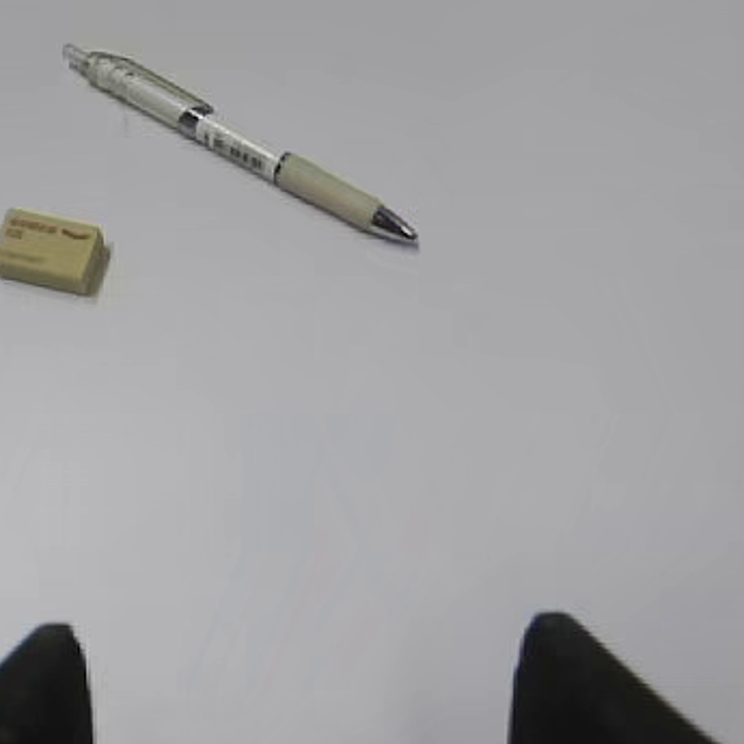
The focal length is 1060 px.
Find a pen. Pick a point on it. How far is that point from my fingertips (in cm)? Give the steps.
Where the fingertips would meet: pixel (308, 699), depth ≈ 12.1 cm
Pen: pixel (121, 76), depth ≈ 38.0 cm
Ahead = object depth - fingertip depth = 38.0 - 12.1 = 25.9 cm
Right of the fingertips ≈ -6.9 cm
Down from the fingertips ≈ -16.9 cm
Total distance = sqrt(ahead^2 + right^2 + down^2) = sqrt(25.9^2 + (-6.9)^2 + (-16.9)^2) = 31.7 cm
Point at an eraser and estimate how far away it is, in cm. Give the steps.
Pixel: (39, 249)
Edge pixels: (40, 286), (56, 218)
Size in the image = sqrt((56 - 40)^2 + (286 - 218)^2) = 70 px
Real size ≈ 2.3 cm
Depth = focal length * real size / size in the image = 1060 * 2.3 / 70 = 34.8 cm
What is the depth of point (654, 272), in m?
0.369
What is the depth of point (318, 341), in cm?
35.5
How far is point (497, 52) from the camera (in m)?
0.401
